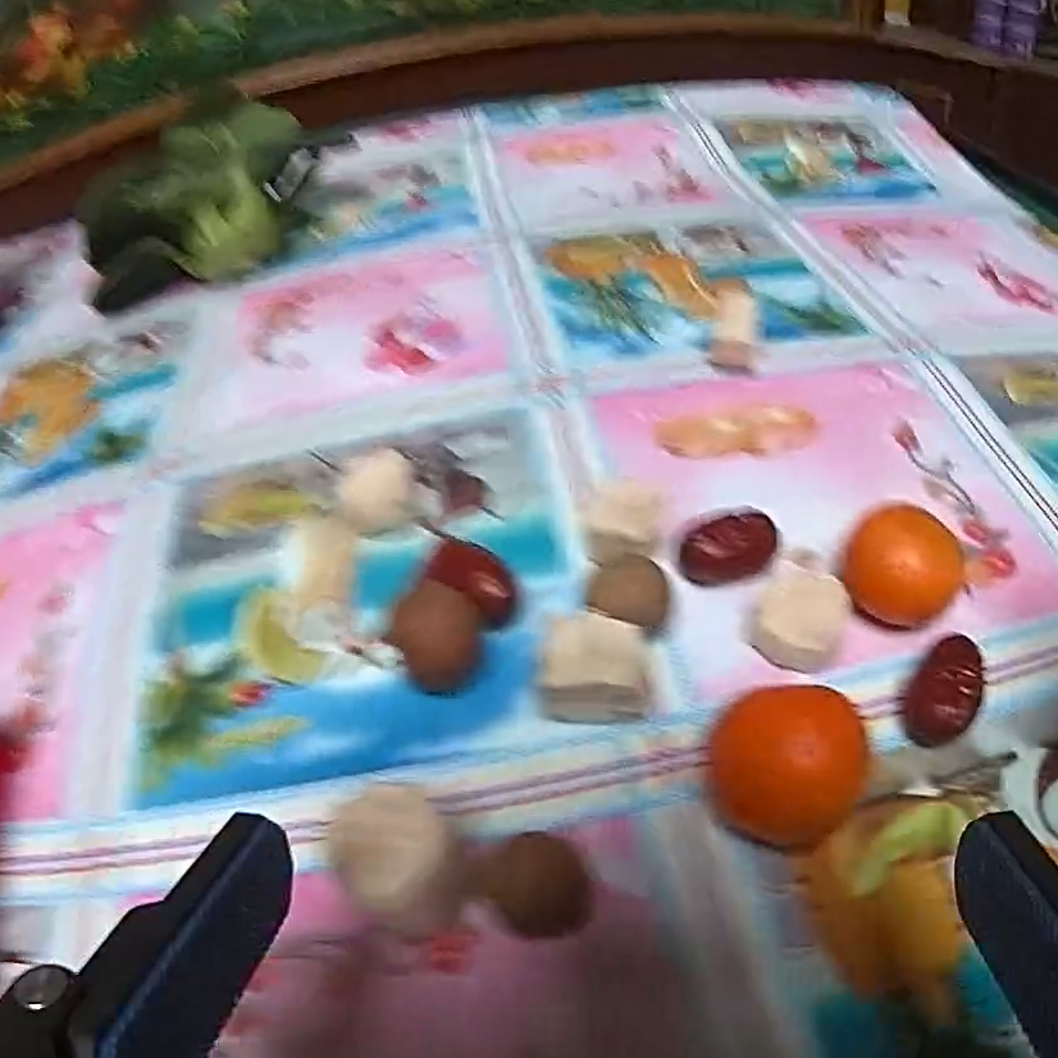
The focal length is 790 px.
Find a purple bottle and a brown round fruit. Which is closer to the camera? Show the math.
Purple bottle: at (988, 22), depth ≈ 102.3 cm
Brown round fruit: at (433, 629), depth ≈ 17.4 cm
Depths: 17.4 < 102.3
Closer to the camera: brown round fruit
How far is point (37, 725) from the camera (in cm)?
17.6
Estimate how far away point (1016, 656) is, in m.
0.189
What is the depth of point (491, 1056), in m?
0.129
